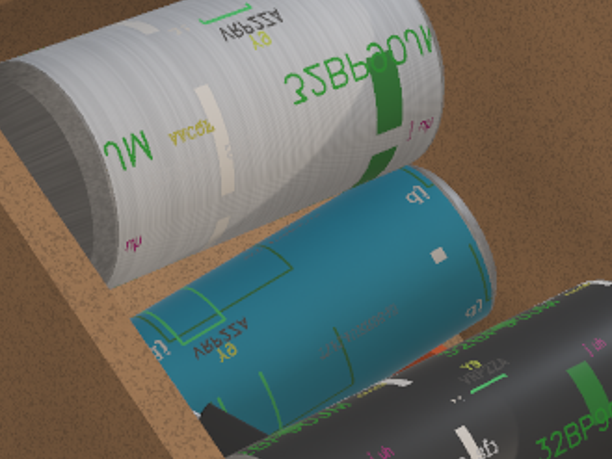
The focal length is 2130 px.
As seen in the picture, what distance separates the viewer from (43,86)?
53.5 cm

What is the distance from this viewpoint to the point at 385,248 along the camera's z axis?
604 millimetres

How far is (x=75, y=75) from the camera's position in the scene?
1.766 feet

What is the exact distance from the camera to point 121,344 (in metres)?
0.48

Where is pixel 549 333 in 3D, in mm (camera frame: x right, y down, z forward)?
(64, 28, 570)

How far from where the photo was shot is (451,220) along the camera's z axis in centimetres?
61.0

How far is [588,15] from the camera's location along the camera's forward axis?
0.60m

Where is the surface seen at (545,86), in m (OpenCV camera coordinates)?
(0.069, -0.041, 0.626)

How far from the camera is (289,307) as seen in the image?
1.944 ft

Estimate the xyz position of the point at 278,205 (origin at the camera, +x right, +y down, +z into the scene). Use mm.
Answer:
(-8, -7, 576)

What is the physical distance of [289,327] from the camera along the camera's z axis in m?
0.59

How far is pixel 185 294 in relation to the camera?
60.1 centimetres
